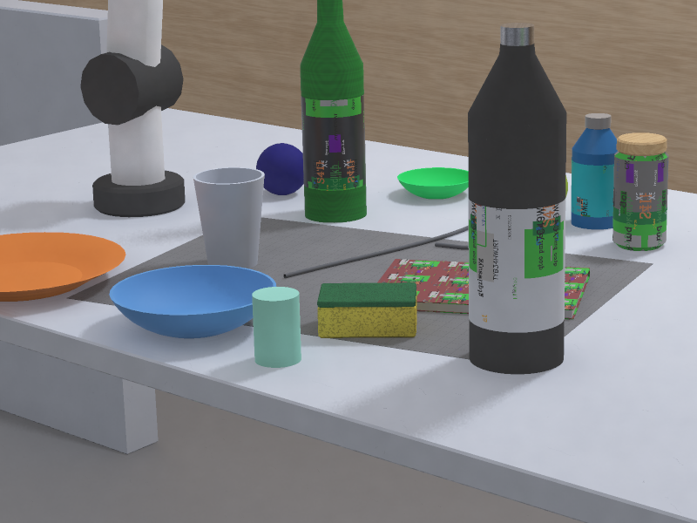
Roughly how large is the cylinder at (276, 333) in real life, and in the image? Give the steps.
True size: about 7.5 cm
Edges: (275, 287), (278, 367)
Apparent size = sqrt((278 - 275)^2 + (367 - 287)^2) = 80 px
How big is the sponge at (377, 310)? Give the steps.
True size: about 9.6 cm
Edges: (317, 310), (416, 310)
Apparent size = 416 - 317 = 99 px
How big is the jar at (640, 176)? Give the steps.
True size: about 13.1 cm
Edges: (638, 250), (642, 133)
Apparent size = sqrt((642 - 638)^2 + (250 - 133)^2) = 117 px
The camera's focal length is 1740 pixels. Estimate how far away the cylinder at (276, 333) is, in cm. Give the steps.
Depth = focal length * true size / apparent size = 1740 * 7.5 / 80 = 163.1 cm
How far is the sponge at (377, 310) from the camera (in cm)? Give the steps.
Depth = focal length * true size / apparent size = 1740 * 9.6 / 99 = 168.7 cm
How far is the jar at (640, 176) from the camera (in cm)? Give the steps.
Depth = focal length * true size / apparent size = 1740 * 13.1 / 117 = 194.8 cm
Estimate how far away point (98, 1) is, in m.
5.84
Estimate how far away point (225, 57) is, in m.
5.50
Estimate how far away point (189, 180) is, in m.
2.32
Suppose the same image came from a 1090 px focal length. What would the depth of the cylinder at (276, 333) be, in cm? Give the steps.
Depth = focal length * true size / apparent size = 1090 * 7.5 / 80 = 102.2 cm
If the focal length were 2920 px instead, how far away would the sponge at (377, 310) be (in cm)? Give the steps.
Depth = focal length * true size / apparent size = 2920 * 9.6 / 99 = 283.2 cm
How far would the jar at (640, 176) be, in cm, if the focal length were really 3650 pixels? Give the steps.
Depth = focal length * true size / apparent size = 3650 * 13.1 / 117 = 408.7 cm
